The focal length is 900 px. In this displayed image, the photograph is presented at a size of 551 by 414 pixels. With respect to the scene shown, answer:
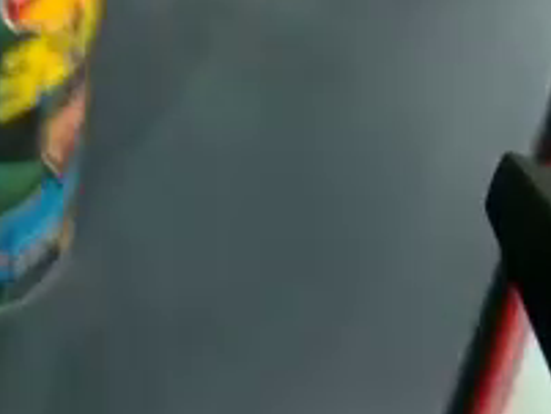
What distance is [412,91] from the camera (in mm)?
379

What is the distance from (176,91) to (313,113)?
0.05 m

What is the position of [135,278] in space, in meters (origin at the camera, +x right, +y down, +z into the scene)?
(-0.049, 0.025, 0.312)

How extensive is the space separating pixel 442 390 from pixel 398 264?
0.05 metres

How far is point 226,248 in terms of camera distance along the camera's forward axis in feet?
1.07

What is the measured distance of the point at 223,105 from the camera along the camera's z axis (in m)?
0.36

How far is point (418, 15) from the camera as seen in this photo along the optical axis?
0.40 meters

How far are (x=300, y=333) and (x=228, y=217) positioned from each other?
0.05 metres

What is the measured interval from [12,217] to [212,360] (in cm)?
9.5

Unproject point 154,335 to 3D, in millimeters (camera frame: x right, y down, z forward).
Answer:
(-41, 44, 303)

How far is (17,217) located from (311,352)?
0.389 ft

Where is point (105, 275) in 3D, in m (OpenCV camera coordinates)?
(-0.060, 0.024, 0.310)

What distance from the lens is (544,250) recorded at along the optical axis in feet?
0.41

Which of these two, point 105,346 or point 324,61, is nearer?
point 105,346

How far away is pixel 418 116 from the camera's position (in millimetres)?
373

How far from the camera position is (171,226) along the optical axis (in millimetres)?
325

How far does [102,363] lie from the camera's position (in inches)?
11.57

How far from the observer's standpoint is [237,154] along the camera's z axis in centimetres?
34.7

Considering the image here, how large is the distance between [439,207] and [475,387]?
6.9 centimetres
